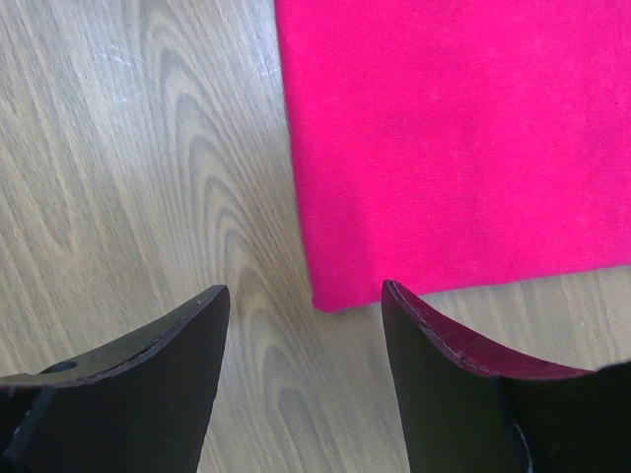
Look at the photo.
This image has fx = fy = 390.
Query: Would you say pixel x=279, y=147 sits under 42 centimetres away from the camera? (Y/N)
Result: Y
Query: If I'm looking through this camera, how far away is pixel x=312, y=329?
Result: approximately 19.7 centimetres
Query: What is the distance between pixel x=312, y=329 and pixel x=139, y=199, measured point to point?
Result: approximately 10.5 centimetres
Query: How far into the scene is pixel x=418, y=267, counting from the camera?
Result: approximately 18.9 centimetres
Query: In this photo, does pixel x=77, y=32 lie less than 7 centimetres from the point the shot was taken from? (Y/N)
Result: N
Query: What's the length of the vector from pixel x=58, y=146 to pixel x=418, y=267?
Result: approximately 17.8 centimetres
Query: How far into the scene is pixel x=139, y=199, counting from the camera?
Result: approximately 18.4 centimetres
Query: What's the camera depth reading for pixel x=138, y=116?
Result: approximately 18.0 centimetres
